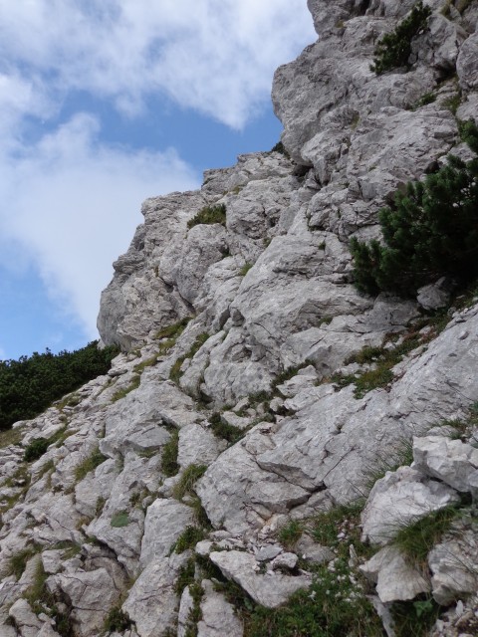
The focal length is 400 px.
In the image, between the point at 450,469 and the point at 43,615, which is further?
the point at 43,615

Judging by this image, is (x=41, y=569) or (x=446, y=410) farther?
(x=41, y=569)

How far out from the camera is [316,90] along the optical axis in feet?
91.1

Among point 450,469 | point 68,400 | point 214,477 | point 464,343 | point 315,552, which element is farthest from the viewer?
point 68,400

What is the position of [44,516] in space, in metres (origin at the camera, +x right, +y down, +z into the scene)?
(-6.45, 6.54, 13.35)

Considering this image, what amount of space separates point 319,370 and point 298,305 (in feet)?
9.75

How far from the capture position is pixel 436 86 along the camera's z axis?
66.4ft

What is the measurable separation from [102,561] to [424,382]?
9141mm

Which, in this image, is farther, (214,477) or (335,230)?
(335,230)

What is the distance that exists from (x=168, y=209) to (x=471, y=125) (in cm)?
2675

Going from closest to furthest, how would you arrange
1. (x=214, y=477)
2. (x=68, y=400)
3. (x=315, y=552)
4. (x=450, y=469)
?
(x=450, y=469) < (x=315, y=552) < (x=214, y=477) < (x=68, y=400)

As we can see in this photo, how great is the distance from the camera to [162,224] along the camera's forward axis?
33.0 metres

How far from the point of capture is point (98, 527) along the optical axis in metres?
11.3

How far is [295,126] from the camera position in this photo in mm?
27000

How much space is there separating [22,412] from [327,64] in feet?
99.9

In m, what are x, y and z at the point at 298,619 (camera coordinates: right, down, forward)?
(0.89, 4.51, 6.04)

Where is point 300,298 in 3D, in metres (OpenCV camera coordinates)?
(2.23, -0.74, 14.68)

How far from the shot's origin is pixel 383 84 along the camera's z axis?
843 inches

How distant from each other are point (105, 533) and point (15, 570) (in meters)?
3.20

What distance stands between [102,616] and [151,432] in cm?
532

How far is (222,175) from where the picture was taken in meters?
38.2

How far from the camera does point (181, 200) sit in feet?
114

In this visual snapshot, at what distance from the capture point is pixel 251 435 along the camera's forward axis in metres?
10.8
